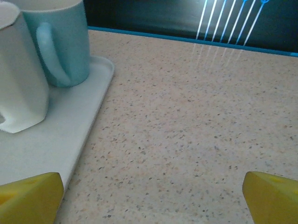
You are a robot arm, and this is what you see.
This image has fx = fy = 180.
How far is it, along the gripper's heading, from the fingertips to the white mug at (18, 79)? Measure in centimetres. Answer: ~8.6 centimetres
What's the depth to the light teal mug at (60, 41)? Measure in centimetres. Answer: ~19.9 centimetres
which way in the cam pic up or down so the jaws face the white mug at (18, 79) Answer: up
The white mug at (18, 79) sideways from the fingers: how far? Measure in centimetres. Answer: 11.6 centimetres left
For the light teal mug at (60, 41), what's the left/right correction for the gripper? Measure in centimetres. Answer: 10.0 centimetres left
